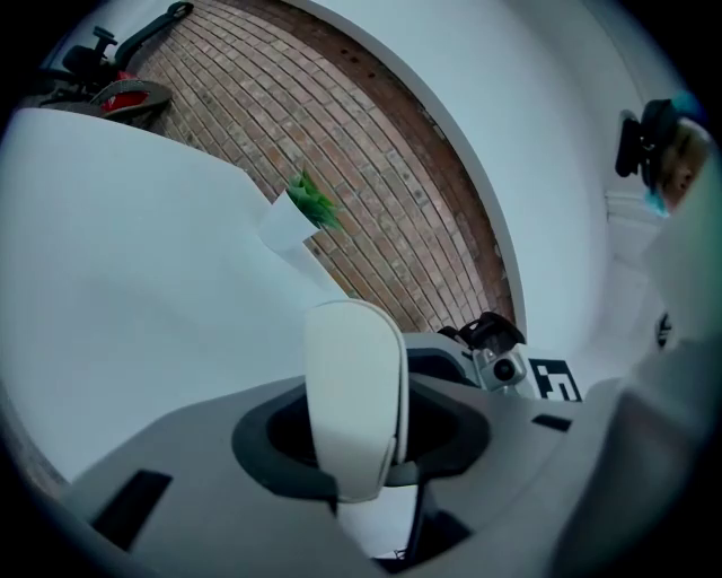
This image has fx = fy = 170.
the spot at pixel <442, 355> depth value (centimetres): 14
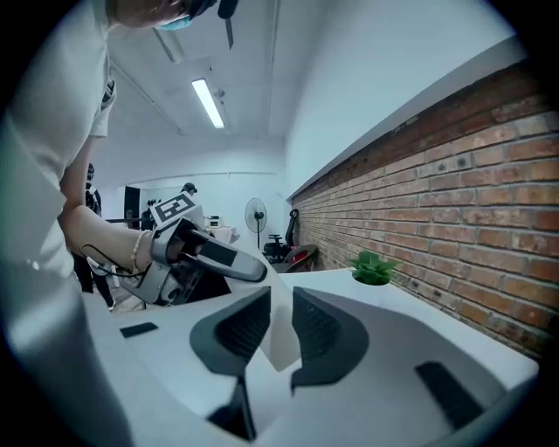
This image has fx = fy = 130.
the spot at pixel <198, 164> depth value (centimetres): 300
